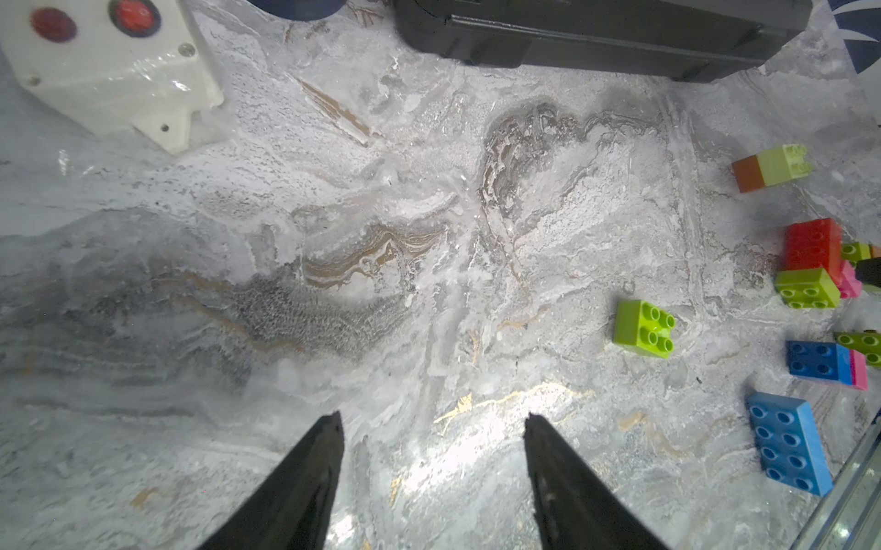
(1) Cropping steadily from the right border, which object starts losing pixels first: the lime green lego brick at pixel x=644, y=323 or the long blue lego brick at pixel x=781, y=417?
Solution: The long blue lego brick
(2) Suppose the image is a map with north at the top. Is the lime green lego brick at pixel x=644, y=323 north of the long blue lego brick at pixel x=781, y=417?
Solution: Yes
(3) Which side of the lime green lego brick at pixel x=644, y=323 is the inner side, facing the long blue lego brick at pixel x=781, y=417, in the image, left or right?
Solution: Right
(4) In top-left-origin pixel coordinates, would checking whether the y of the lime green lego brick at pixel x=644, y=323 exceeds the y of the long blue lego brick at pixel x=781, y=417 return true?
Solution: No
